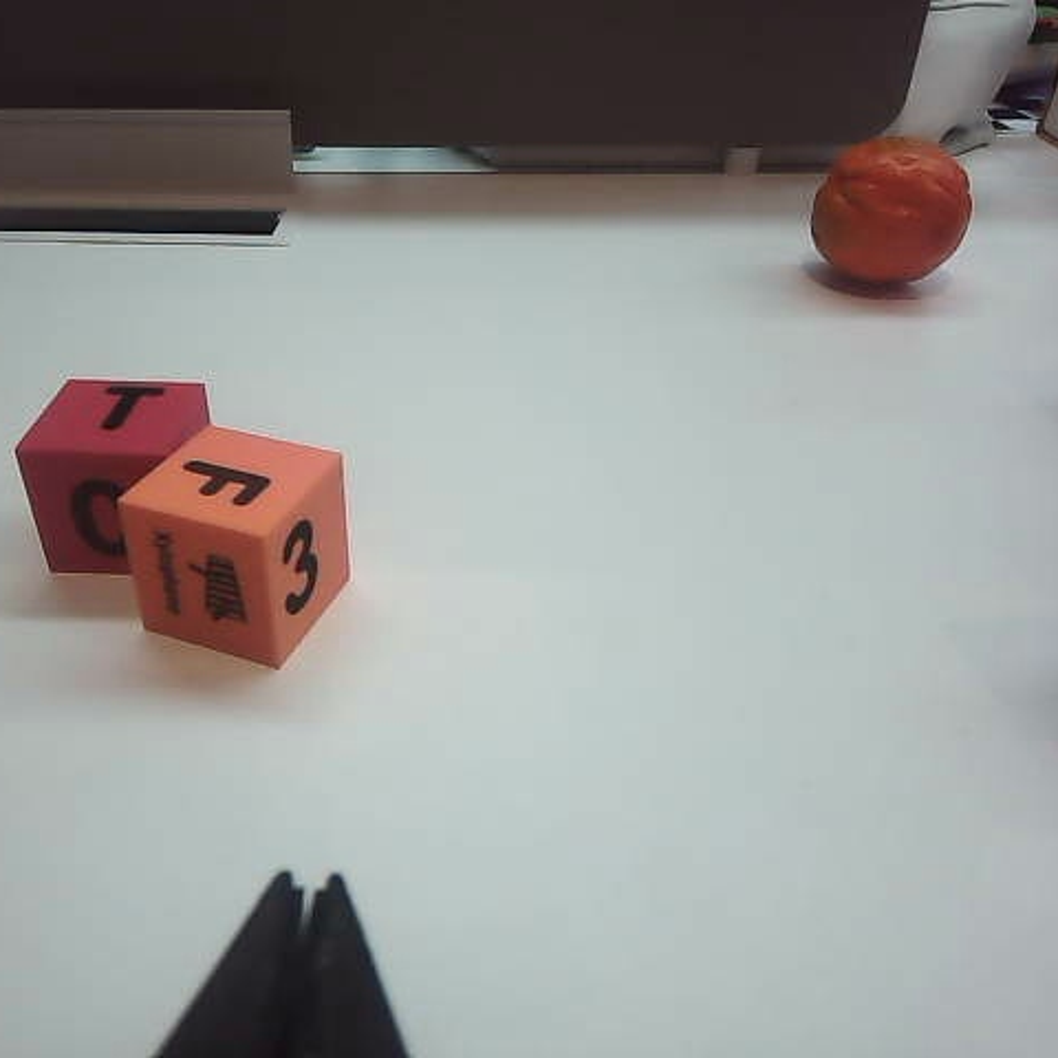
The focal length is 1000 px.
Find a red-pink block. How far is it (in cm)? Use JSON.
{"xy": [95, 468], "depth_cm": 32.7}
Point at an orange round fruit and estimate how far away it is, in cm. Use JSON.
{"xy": [891, 210], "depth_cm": 50.6}
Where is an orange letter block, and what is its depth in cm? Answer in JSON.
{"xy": [236, 545], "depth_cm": 28.9}
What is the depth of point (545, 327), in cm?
51.4
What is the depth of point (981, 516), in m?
0.371
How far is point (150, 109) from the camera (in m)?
0.711
